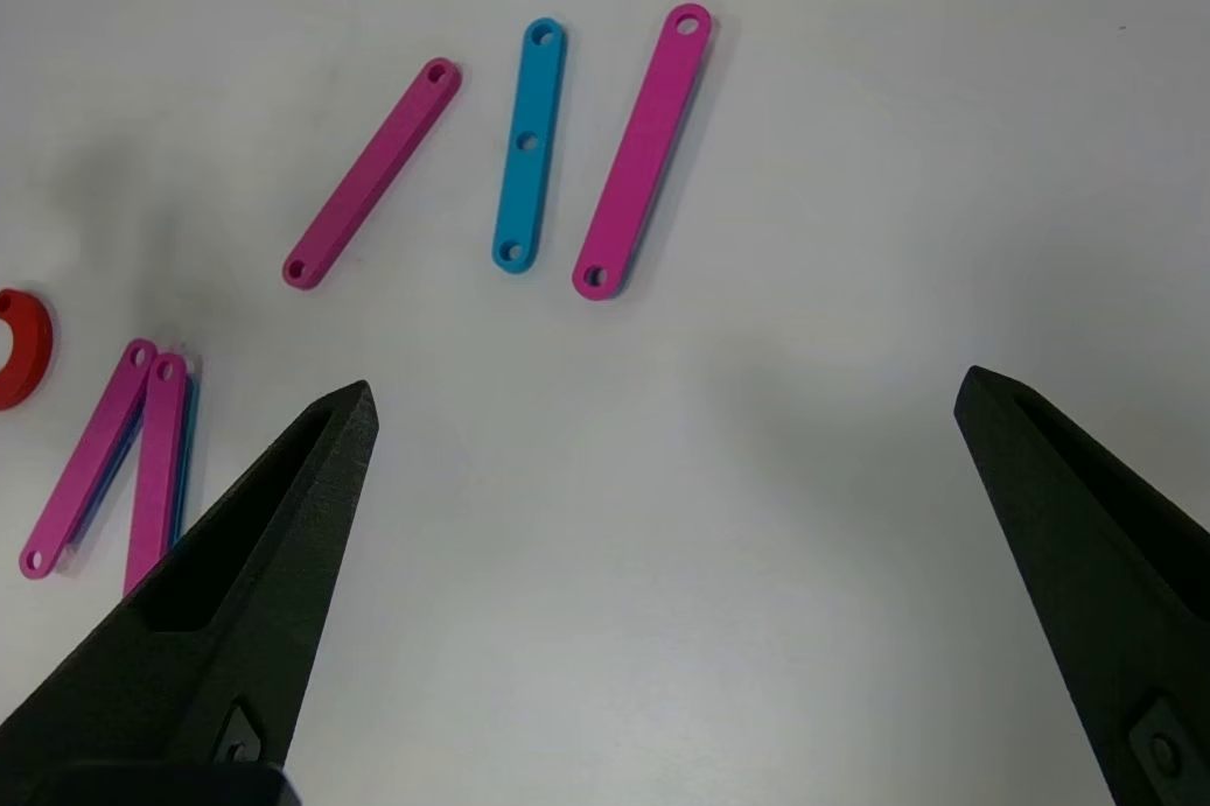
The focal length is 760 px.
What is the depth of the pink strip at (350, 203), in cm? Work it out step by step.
Actual size ≈ 12.8 cm
Opposite edges: (292, 285), (451, 62)
Apparent size = √((451 − 292)² + (285 − 62)²) = 274 px
Depth = focal length × actual size ÷ apparent size = 760 × 12.8 ÷ 274 = 35.5 cm
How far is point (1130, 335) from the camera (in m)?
0.26
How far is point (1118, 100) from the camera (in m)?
0.27
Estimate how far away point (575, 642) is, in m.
0.30
